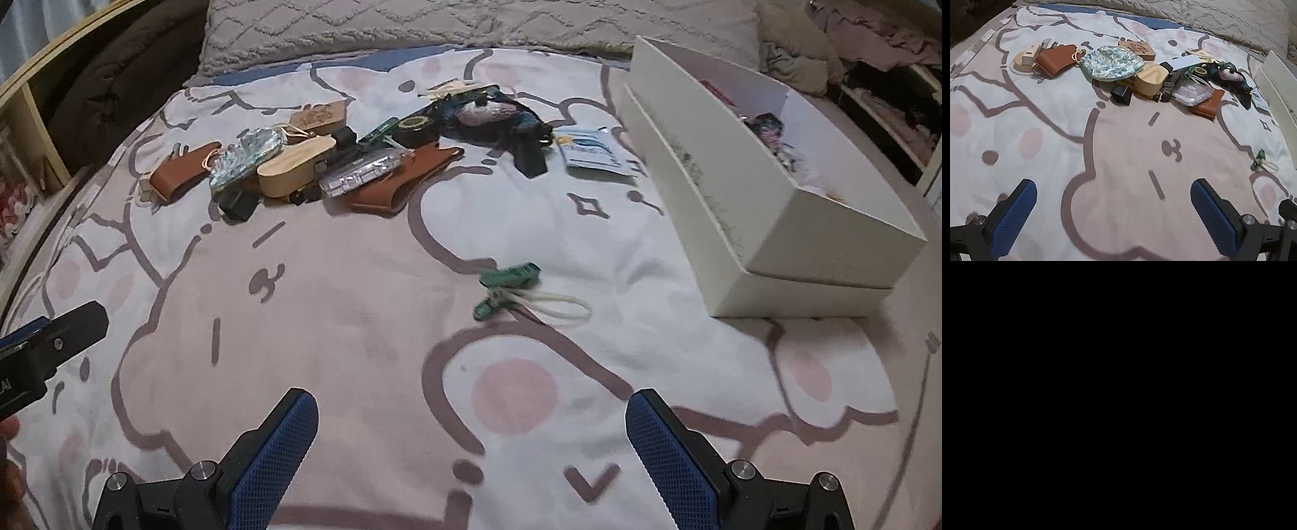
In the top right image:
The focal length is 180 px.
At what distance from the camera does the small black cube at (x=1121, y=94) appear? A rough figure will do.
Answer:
27 centimeters
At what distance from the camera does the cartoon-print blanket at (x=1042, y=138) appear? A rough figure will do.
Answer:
21 centimeters
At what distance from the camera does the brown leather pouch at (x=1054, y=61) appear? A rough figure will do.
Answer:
28 centimeters
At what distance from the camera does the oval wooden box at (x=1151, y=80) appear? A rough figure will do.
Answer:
28 centimeters
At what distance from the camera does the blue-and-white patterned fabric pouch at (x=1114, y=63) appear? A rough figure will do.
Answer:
31 centimeters
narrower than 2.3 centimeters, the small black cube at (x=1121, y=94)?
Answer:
no
